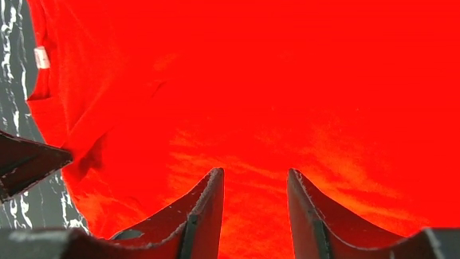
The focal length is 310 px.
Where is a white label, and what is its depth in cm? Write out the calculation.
Location: (41, 56)
Endpoints: (39, 47), (43, 68)
Size in pixels = √((43 - 39)² + (68 - 47)²) = 21 px
Real size ≈ 2.7 cm
Depth = focal length × real size / size in pixels = 310 × 2.7 / 21 = 39.9 cm
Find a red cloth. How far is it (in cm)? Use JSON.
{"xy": [346, 63], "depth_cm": 24.7}
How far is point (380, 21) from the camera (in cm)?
22.9
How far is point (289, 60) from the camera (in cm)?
26.8
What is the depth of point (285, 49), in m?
0.267
